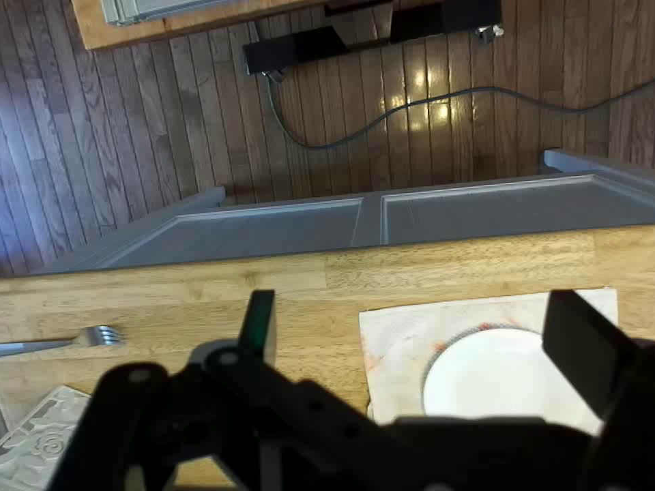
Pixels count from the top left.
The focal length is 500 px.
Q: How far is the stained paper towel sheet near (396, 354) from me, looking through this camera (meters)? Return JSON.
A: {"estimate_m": 0.577}
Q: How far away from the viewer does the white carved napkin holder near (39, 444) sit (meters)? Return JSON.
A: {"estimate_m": 0.553}
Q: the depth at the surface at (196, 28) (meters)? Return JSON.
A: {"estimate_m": 0.581}
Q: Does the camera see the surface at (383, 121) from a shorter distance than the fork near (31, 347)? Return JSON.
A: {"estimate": false}
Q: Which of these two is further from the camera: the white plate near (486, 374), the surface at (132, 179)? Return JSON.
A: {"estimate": "surface at (132, 179)"}
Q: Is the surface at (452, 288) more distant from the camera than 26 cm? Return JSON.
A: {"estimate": true}
